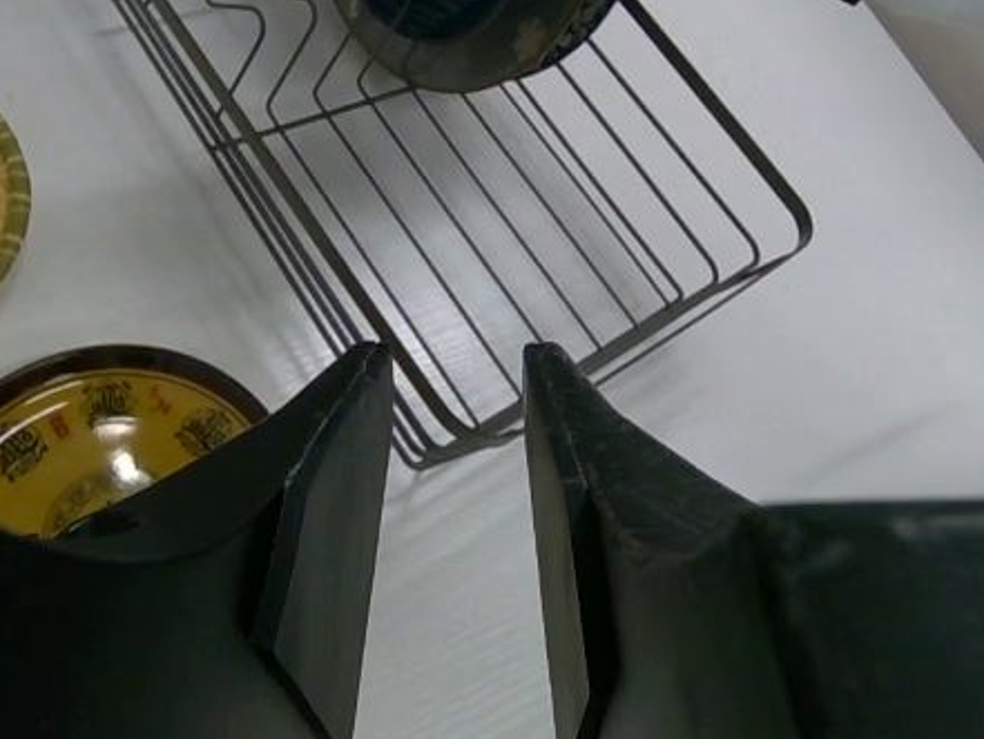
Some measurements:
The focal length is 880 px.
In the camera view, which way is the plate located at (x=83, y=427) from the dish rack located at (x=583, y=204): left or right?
left

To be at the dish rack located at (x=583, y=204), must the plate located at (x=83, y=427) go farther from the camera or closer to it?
farther

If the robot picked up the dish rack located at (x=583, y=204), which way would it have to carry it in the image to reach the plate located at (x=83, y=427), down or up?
down

